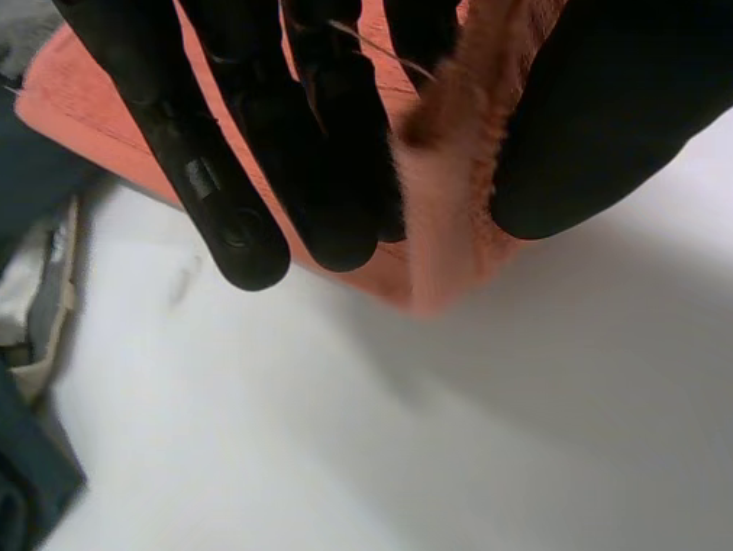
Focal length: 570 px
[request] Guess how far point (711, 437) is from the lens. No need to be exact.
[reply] That's 175 millimetres.
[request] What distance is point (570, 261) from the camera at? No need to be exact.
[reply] The camera is 206 millimetres from point (570, 261).
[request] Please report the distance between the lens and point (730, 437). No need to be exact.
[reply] It's about 173 millimetres away.
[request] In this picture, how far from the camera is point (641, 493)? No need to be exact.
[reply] Somewhere near 178 millimetres.
